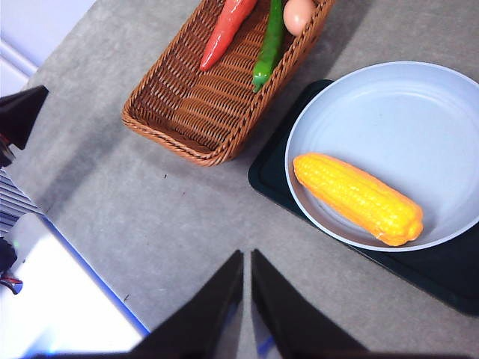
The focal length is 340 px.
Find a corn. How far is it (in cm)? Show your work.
Location: (358, 197)
Endpoints: (296, 157), (419, 235)
Apparent span = √((419 − 296)² + (235 − 157)²) = 146 px
True span ≈ 13.1 cm
Depth = focal length × true span / apparent span = 340 × 13.1 / 146 = 30.5 cm
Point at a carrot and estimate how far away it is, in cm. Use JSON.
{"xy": [225, 33], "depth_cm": 46.8}
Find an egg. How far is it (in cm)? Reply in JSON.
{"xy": [298, 13], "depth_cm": 41.5}
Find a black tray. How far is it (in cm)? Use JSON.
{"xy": [441, 280], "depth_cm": 28.1}
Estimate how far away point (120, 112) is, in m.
0.55
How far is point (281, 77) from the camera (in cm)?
37.6
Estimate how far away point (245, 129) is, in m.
0.36
